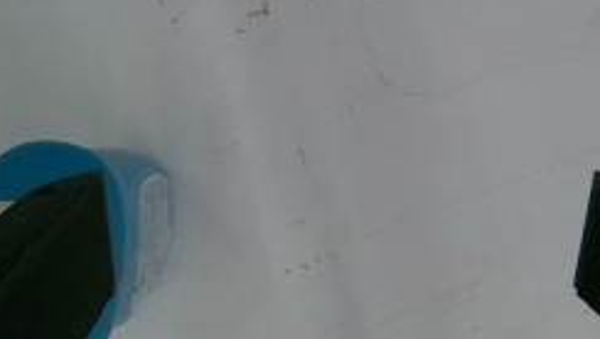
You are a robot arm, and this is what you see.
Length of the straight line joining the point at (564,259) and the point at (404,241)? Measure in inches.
roughly 4.4 in

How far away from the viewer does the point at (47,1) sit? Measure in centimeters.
Its depth is about 32.2 cm.

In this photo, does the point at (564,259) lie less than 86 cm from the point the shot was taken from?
Yes

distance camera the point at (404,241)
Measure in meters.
The point at (404,241) sits about 0.346 m away.

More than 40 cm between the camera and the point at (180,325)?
No

